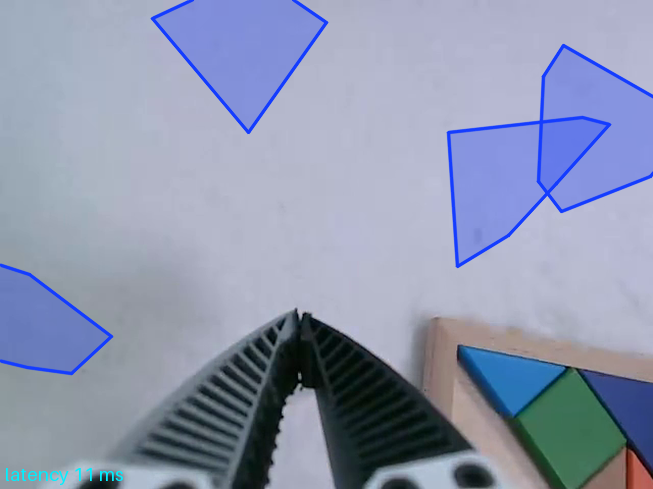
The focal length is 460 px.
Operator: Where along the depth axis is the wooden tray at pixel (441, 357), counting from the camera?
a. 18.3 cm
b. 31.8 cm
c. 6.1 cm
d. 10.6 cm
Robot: a
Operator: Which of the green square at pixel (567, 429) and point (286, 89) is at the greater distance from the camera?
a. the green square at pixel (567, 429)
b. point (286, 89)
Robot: b
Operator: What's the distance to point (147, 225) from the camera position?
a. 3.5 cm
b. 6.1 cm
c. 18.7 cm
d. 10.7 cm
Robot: c
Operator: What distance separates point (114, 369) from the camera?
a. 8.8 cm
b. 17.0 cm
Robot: b
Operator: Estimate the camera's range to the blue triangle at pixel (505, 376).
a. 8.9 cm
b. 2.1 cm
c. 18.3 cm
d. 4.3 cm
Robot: c
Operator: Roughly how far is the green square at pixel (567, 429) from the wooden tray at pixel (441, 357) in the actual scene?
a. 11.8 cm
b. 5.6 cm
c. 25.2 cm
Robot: b
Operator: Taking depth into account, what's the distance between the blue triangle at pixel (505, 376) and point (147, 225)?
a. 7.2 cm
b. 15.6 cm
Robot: b
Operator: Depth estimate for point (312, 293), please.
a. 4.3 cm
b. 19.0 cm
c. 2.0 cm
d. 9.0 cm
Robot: b
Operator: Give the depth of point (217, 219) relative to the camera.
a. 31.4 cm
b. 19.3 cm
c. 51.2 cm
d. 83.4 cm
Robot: b
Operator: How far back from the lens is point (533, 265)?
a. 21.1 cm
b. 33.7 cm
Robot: a
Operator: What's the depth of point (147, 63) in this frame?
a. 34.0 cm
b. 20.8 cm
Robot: b
